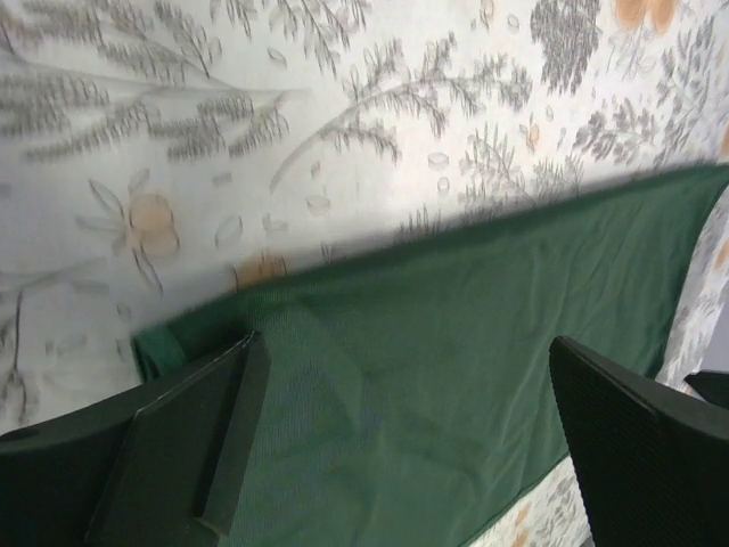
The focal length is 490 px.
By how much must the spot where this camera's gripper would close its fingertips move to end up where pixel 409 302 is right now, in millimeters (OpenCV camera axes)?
(6, -8, 55)

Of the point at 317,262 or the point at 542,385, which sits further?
the point at 542,385

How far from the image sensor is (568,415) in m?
0.124

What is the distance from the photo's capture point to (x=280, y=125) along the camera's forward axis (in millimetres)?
144

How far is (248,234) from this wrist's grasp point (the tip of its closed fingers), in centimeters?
5.6

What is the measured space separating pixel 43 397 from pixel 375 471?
14.4 cm

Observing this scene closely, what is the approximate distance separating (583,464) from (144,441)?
96mm

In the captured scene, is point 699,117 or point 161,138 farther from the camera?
point 699,117

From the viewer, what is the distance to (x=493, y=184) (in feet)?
0.704

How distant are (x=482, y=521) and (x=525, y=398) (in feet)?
0.320

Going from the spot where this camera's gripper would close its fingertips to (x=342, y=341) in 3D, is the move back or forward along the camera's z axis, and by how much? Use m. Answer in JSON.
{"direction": "forward", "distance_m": 0.038}

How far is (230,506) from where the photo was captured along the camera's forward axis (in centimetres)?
12.3

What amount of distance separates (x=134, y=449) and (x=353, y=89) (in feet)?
0.385

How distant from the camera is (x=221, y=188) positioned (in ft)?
0.458

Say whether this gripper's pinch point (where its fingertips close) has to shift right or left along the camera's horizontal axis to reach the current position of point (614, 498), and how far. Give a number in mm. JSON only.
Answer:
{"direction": "right", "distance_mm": 39}

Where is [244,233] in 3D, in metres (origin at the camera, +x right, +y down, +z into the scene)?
(-0.035, -0.012, 0.148)

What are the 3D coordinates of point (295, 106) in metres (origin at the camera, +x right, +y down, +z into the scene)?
(-0.020, -0.048, 0.145)

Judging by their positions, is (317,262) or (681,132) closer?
(317,262)

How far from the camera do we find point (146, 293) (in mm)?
137

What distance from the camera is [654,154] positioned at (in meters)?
0.316

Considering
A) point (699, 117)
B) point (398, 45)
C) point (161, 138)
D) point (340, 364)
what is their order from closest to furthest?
point (161, 138), point (398, 45), point (340, 364), point (699, 117)

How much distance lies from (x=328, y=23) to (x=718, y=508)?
5.66 inches

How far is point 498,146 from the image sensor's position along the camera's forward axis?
20.8cm

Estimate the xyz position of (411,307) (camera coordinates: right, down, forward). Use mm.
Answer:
(20, 14, 206)

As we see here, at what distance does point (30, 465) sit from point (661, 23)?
1.095ft

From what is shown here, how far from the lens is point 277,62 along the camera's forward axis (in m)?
0.137

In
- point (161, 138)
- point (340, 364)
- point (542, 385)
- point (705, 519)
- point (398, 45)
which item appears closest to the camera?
point (705, 519)
